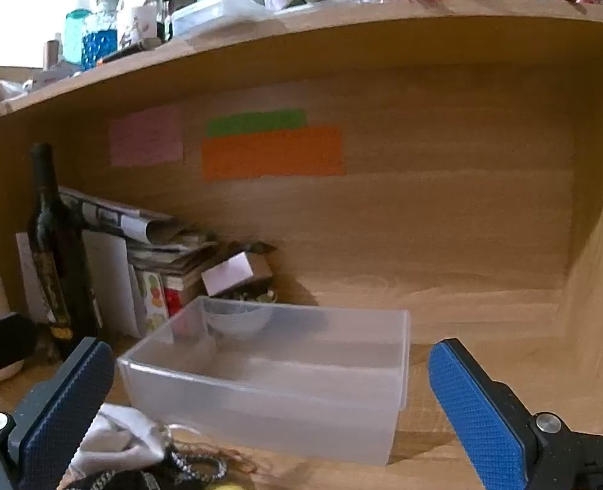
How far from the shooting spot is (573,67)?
33.4 cm

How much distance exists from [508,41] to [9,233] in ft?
2.179

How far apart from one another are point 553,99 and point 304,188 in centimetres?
36.2

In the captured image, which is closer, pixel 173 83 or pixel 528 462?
pixel 528 462

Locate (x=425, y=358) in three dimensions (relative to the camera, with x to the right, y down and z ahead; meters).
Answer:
(0.153, 0.138, 0.428)

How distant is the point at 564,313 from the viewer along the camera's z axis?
421 millimetres

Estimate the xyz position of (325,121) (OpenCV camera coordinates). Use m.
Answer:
(0.033, -0.159, 0.469)

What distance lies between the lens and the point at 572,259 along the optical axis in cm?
40.6

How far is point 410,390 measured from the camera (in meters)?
0.368

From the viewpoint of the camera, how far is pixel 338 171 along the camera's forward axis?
0.484m

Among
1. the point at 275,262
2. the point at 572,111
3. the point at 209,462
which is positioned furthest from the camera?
the point at 275,262

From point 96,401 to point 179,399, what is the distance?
246 millimetres

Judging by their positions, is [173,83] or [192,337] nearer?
[173,83]

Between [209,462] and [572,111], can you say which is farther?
[572,111]

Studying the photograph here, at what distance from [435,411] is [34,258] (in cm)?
48.0

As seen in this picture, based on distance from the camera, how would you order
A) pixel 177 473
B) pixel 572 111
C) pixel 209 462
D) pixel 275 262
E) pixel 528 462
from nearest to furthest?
pixel 528 462 < pixel 177 473 < pixel 209 462 < pixel 572 111 < pixel 275 262

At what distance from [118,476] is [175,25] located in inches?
13.28

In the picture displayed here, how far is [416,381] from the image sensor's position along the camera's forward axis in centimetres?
38.3

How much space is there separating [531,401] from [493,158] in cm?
29.1

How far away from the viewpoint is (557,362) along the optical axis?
363 millimetres

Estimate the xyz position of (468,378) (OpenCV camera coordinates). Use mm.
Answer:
(44, 35, 87)

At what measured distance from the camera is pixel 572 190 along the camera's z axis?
15.71 inches

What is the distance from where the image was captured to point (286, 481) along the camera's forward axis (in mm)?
265
